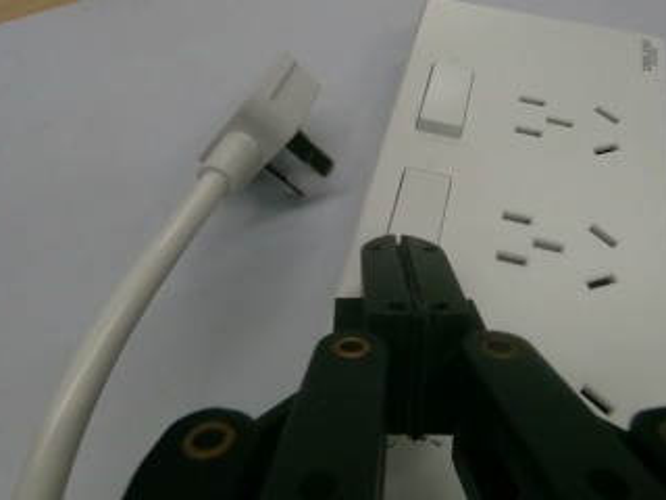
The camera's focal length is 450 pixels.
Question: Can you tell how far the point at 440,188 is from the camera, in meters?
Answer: approximately 0.126 m

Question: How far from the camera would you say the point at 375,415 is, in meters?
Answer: approximately 0.056 m

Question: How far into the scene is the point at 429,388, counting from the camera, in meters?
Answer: approximately 0.076 m

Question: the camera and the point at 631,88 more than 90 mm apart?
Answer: yes

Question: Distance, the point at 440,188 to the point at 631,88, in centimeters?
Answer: approximately 7.6 cm

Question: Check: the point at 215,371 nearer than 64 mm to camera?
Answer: no

